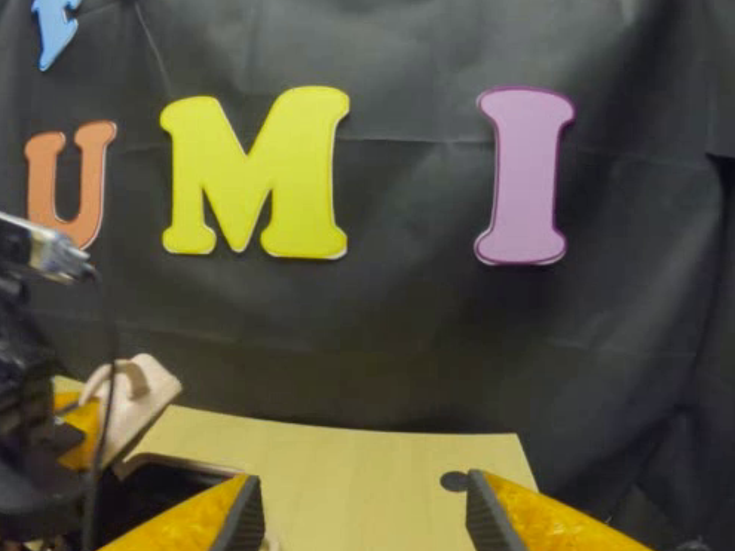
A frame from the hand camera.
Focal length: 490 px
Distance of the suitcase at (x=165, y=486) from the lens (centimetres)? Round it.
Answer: 63 cm, roughly.
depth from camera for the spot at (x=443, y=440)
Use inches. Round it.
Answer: That's 32 in.
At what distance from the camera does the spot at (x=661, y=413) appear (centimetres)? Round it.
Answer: Somewhere near 79 cm.
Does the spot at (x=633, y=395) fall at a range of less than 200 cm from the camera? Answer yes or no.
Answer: yes
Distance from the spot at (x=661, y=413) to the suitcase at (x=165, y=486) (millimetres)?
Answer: ~961 mm
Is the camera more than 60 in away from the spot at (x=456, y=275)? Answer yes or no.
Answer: no
